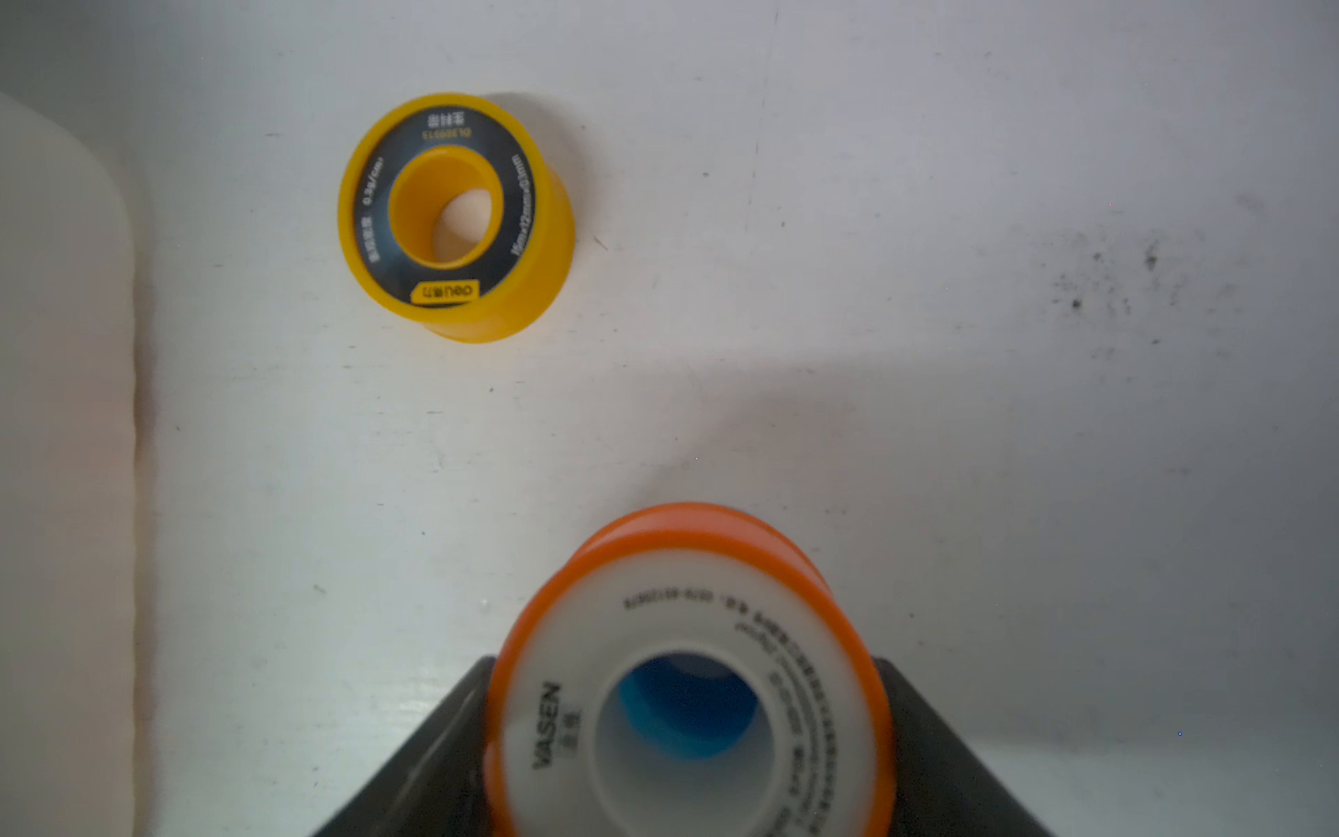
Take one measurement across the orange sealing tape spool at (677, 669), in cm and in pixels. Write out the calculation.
Physical span ≈ 5.9 cm
Edges: (494, 669), (876, 669)
Apparent span = 876 - 494 = 382 px
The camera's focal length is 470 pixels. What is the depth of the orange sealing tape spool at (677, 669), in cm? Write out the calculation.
Depth = focal length * physical span / apparent span = 470 * 5.9 / 382 = 7.3 cm
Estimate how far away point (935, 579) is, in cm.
12.2
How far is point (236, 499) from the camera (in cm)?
13.5
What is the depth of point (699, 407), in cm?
12.8
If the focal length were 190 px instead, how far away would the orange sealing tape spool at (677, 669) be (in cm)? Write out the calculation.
Depth = focal length * physical span / apparent span = 190 * 5.9 / 382 = 2.9 cm
